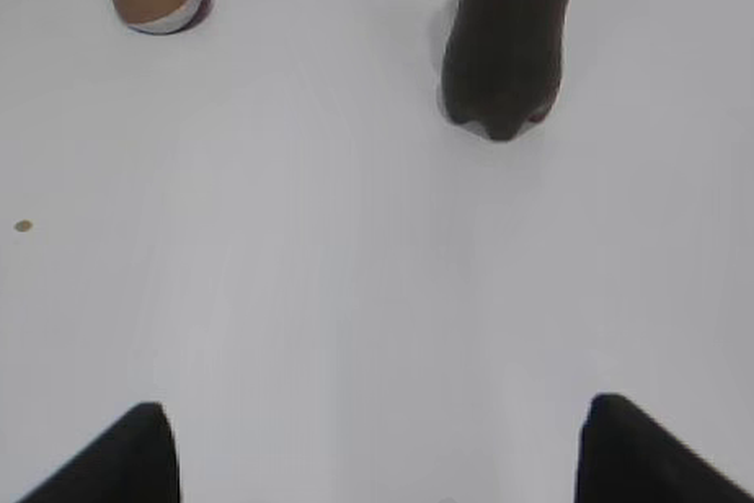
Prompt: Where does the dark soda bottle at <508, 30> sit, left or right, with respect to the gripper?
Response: Right

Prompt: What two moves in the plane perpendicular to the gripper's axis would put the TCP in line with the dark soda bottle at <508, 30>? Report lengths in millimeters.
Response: Right 60 millimeters, up 32 millimeters

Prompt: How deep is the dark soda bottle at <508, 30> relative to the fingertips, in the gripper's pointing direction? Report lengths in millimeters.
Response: 269 millimeters

